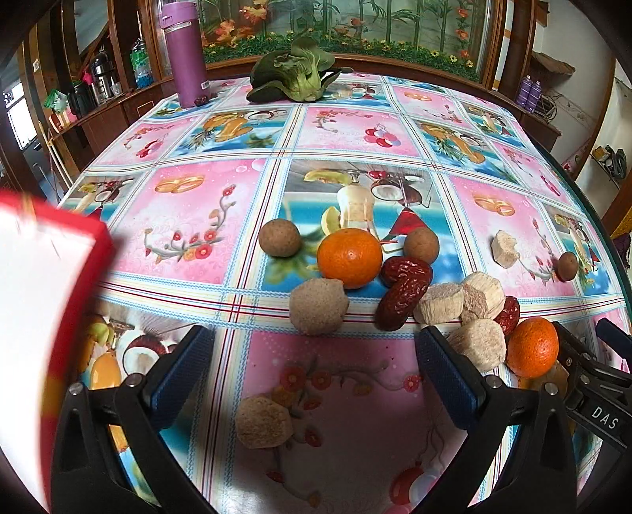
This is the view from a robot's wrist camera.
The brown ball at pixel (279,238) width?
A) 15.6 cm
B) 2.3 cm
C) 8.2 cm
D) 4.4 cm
B)

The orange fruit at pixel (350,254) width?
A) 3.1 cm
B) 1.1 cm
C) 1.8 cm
A)

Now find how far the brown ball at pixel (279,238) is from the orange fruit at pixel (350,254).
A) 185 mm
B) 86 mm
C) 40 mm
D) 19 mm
C)

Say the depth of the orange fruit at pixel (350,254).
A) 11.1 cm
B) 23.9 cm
A)

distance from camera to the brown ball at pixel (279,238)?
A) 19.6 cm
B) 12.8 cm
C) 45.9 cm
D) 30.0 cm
B)

